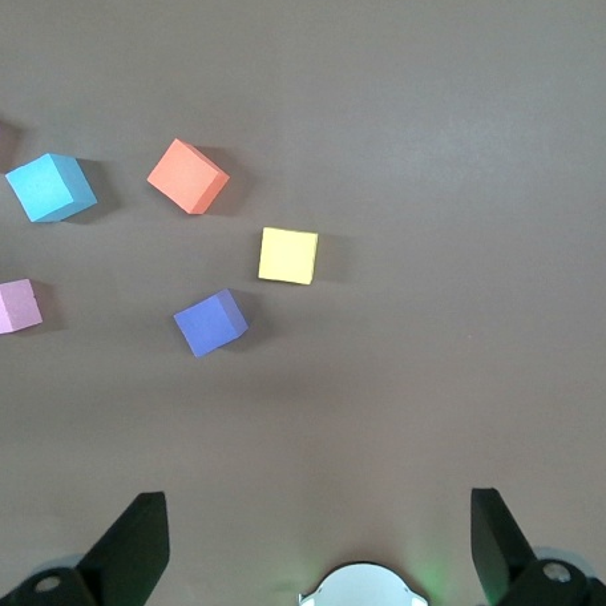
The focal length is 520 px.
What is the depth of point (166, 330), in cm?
68.9
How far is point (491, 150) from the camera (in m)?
0.64
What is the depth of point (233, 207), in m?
0.66
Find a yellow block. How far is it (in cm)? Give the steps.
Position in the image: (289, 255)
Edges: (261, 253), (315, 259)
Size in pixels = sqrt((315 - 261)**2 + (259 - 253)**2) = 54 px
Actual size ~ 6.4 cm
Distance from the camera = focal length * actual size / size in pixels = 520 * 6.4 / 54 = 61.6 cm
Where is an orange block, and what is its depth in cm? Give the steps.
Position in the image: (186, 176)
Edges: (162, 157), (215, 199)
Size in pixels = sqrt((215 - 162)**2 + (199 - 157)**2) = 68 px
Actual size ~ 7.6 cm
Distance from the camera = focal length * actual size / size in pixels = 520 * 7.6 / 68 = 58.1 cm
